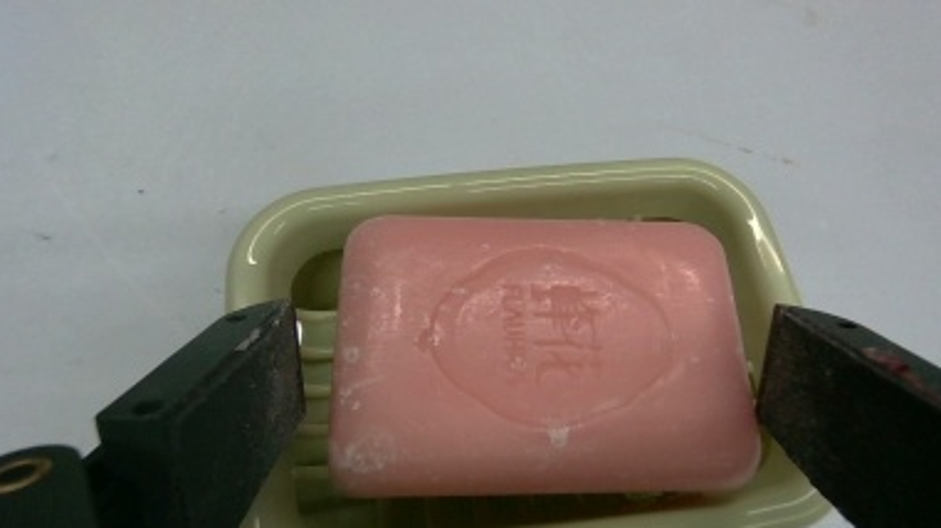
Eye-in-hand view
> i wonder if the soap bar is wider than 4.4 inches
no
